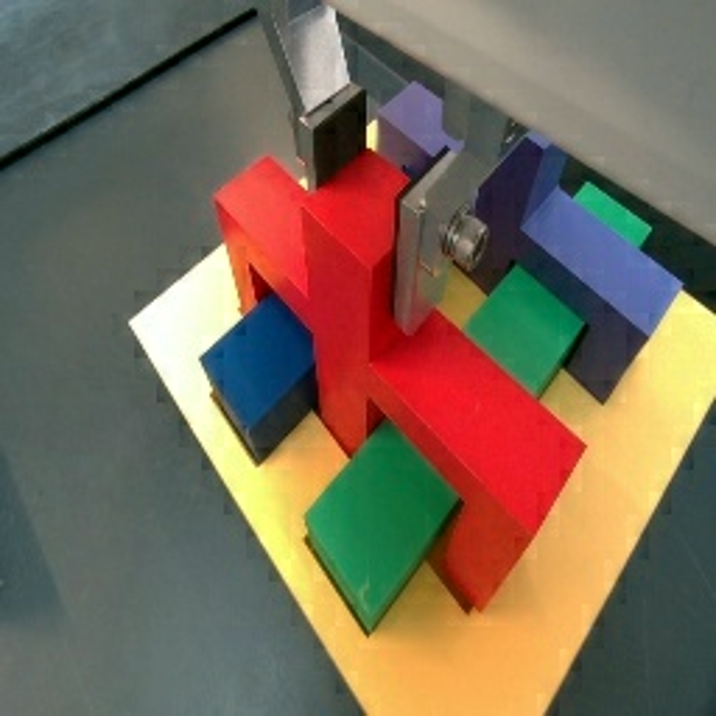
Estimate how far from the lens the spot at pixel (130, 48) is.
around 39.7 cm

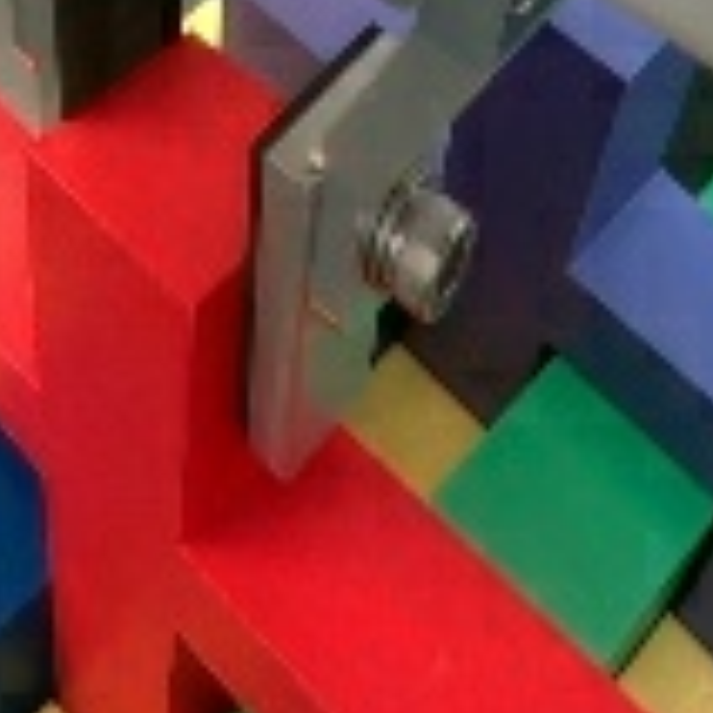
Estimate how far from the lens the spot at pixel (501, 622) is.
around 13.8 cm

